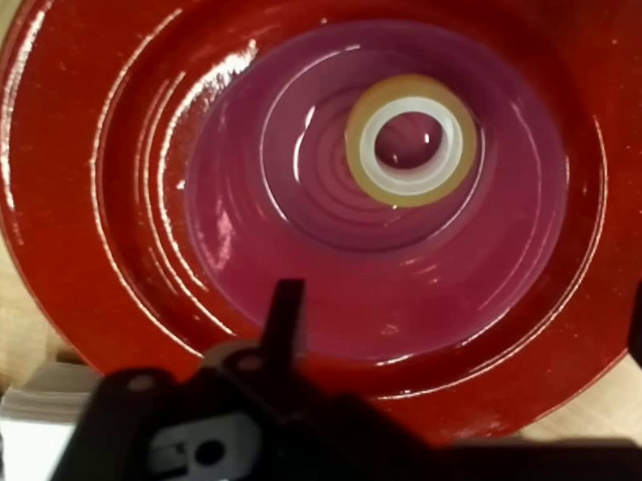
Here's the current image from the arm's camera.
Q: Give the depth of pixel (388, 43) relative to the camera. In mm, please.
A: About 199 millimeters.
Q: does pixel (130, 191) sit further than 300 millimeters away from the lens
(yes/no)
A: No.
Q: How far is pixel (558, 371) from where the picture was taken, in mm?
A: About 251 millimeters.
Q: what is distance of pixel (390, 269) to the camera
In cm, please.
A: About 24.8 centimeters.
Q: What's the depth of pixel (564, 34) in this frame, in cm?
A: About 18.4 centimeters.
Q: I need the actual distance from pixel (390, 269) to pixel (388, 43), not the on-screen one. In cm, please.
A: About 9.3 centimeters.
